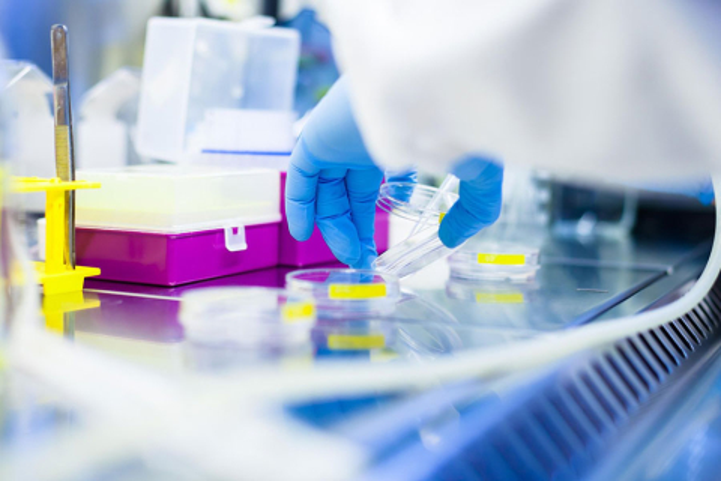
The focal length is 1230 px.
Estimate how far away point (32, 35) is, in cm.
100.4
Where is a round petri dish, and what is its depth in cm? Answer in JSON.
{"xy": [247, 317], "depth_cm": 56.6}
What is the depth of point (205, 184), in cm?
74.0
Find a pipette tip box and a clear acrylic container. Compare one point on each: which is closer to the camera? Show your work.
Pipette tip box: at (179, 223), depth ≈ 72.0 cm
Clear acrylic container: at (215, 86), depth ≈ 96.9 cm
Compare the depths: 72.0 < 96.9
Closer: pipette tip box
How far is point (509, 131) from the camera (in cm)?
49.2
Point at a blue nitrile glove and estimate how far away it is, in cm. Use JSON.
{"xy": [334, 182], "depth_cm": 68.8}
